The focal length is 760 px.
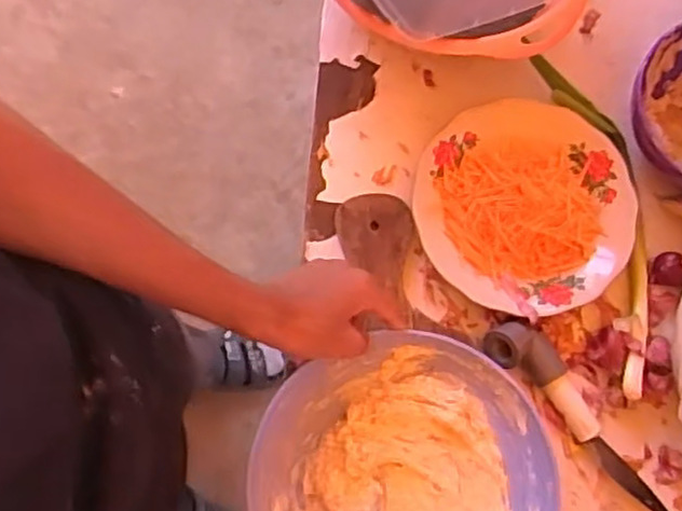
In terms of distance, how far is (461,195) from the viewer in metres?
0.632

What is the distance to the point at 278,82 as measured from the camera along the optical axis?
4.784ft

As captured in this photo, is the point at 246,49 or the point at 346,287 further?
the point at 246,49

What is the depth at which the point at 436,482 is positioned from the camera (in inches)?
22.56

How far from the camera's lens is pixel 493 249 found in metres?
0.622

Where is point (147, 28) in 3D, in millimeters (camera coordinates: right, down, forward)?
(-369, -433, 1457)

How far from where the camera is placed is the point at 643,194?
65.9 cm

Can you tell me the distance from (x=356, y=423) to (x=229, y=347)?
721 mm

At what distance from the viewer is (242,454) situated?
1259mm

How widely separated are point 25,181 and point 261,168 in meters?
1.041

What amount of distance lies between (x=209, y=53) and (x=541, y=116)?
0.963m

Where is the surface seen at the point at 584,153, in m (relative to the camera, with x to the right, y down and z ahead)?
(0.205, -0.086, 0.642)

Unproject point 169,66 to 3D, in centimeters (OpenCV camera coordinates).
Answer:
(-32.4, -35.9, 144.7)

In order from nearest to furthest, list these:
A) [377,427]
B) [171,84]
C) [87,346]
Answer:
1. [87,346]
2. [377,427]
3. [171,84]

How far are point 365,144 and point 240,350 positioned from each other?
681mm

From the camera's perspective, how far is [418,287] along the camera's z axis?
24.94 inches

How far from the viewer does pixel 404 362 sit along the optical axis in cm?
59.6

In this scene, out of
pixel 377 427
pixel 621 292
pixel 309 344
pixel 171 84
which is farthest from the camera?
pixel 171 84

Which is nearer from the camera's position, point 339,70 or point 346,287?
point 346,287

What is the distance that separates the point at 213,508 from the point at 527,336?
78.7 cm

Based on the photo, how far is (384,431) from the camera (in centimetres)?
57.7

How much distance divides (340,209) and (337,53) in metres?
0.146

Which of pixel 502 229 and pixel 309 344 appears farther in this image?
pixel 502 229
